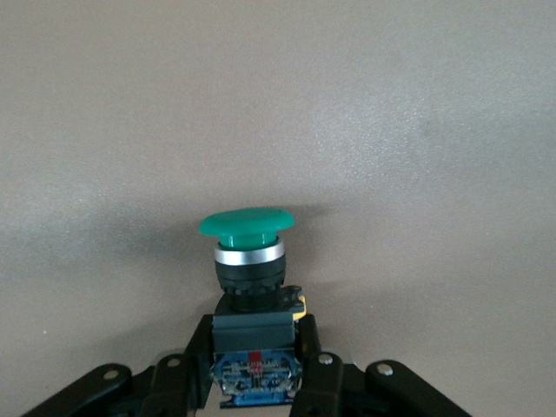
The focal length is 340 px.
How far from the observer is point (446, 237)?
156mm

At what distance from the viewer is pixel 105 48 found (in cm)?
15.5

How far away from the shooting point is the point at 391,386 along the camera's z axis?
0.327 ft

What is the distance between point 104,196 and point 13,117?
0.057 m

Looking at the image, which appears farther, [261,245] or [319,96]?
[319,96]

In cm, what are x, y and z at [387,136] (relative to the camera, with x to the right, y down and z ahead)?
(4.9, -3.3, 15.3)

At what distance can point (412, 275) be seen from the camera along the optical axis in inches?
6.19

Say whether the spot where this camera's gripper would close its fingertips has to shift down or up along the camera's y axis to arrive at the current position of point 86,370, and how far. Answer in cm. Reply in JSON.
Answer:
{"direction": "down", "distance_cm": 2.0}

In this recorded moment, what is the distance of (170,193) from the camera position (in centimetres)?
15.8

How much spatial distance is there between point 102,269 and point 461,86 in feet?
0.619

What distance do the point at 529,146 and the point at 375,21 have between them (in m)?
0.090

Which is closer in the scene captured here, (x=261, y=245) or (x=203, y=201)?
(x=261, y=245)

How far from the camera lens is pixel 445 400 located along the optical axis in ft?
0.305

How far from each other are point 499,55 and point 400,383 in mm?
145

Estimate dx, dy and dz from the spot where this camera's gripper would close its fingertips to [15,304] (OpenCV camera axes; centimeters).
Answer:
(-12.0, -1.3, 0.0)

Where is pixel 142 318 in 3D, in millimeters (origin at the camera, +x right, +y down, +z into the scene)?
(-67, 53, 163)

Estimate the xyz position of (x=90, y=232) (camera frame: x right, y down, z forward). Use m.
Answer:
(-0.091, 0.011, 0.161)

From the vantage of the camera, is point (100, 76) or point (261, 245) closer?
point (261, 245)

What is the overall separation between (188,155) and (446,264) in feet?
0.429

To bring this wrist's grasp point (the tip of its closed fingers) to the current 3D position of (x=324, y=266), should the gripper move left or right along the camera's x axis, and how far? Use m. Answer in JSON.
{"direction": "right", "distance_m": 0.032}

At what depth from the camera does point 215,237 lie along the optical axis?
0.159 meters

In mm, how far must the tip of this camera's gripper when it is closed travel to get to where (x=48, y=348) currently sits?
105

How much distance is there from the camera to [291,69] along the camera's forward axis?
15.3cm

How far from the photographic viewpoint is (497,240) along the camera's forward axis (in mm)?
155

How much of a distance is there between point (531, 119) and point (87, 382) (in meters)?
0.204
